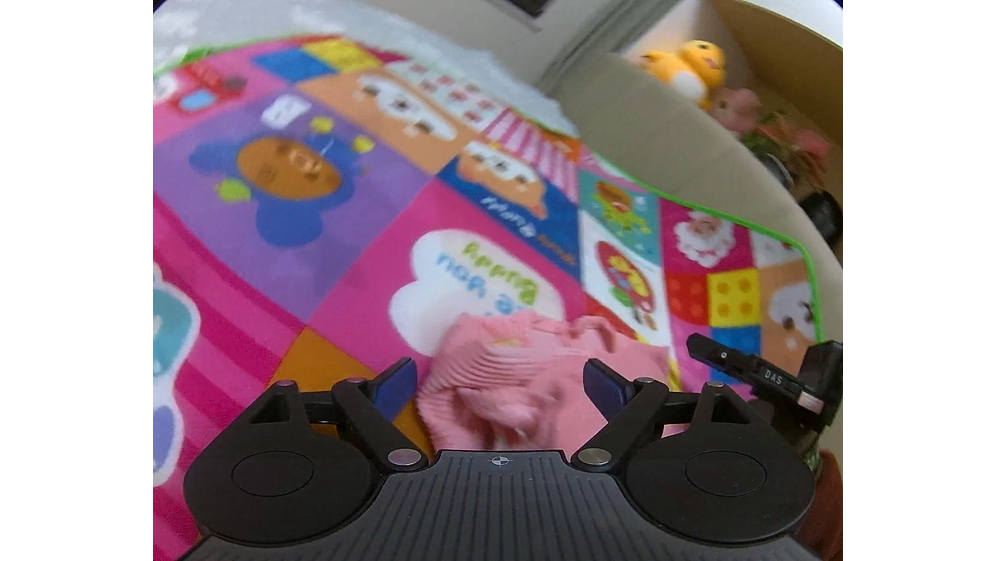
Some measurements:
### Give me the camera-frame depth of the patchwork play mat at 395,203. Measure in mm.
229

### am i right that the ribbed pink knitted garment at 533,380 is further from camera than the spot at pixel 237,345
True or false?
true

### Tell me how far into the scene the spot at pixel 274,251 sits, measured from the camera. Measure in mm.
141

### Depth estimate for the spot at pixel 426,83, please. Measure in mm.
426

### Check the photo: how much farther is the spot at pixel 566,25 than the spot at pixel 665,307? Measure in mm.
936

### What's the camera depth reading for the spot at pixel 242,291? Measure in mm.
120

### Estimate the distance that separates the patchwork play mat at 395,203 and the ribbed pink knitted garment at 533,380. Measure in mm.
162

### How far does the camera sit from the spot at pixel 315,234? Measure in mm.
165

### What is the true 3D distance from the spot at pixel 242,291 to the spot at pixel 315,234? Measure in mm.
58

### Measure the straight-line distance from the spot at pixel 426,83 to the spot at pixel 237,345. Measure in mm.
469

